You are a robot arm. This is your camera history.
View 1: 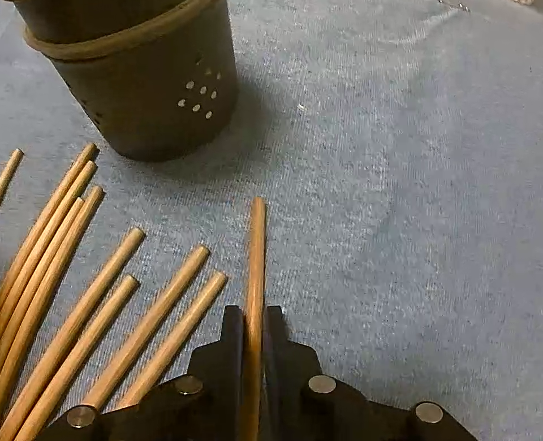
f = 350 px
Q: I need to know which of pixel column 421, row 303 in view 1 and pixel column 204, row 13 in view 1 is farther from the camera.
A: pixel column 421, row 303 in view 1
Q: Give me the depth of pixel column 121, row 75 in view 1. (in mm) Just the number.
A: 99
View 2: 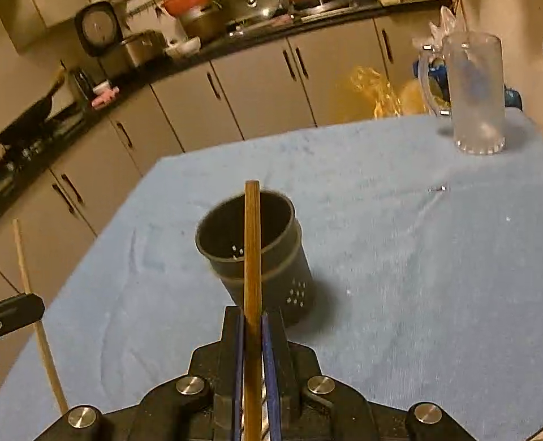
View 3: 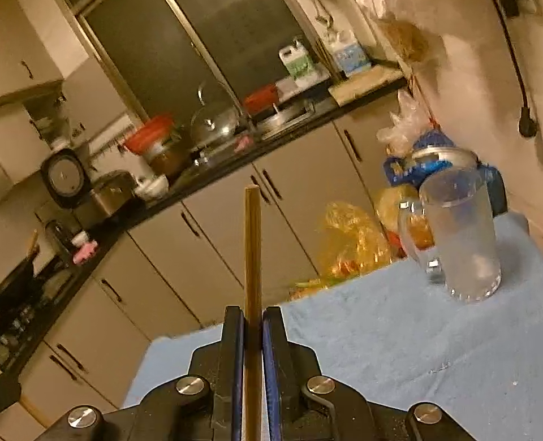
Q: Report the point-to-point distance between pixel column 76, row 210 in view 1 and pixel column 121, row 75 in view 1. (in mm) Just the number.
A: 72
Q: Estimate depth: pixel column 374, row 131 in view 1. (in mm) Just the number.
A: 157
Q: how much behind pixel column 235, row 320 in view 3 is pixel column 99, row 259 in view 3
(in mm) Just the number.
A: 1258
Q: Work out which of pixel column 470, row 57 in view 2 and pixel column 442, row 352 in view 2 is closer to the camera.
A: pixel column 442, row 352 in view 2
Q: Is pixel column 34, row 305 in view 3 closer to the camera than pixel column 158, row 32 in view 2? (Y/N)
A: Y
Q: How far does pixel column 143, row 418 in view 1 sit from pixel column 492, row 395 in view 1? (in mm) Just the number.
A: 133
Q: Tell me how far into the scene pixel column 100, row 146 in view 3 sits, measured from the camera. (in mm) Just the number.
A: 1957
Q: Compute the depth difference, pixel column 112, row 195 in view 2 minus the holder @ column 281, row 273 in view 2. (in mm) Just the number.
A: 1039
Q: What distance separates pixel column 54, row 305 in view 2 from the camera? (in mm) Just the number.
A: 426
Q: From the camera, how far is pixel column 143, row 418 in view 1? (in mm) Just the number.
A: 64
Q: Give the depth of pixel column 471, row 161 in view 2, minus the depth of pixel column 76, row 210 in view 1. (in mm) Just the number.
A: 253
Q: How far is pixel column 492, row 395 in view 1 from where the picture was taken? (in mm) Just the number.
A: 110
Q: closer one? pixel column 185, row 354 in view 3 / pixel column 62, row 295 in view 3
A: pixel column 185, row 354 in view 3
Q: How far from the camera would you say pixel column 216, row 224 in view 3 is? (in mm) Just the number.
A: 1553
